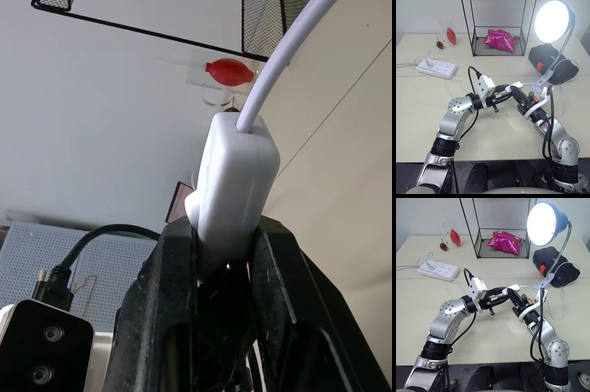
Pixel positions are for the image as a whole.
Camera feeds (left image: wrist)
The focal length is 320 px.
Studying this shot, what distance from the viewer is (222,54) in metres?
0.610

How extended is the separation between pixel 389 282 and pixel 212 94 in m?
0.513

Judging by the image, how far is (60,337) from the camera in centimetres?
13.8

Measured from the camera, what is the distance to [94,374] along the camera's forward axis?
14.2 cm

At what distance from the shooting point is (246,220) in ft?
0.247

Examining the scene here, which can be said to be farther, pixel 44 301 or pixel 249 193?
pixel 44 301

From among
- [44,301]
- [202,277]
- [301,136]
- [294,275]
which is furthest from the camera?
[301,136]

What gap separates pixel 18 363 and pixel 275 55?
137mm

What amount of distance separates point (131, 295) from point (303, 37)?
64 mm

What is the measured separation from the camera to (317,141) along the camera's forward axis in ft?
1.085

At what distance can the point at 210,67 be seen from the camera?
57.0 centimetres

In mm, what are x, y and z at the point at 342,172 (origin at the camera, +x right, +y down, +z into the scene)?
(125, -20, 279)

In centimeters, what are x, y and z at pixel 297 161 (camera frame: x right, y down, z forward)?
(11.4, -3.9, 36.6)

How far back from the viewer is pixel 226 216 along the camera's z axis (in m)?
0.074

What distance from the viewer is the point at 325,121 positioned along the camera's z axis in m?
0.323

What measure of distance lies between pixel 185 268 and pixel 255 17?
0.490 m

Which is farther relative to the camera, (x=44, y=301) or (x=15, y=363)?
(x=44, y=301)

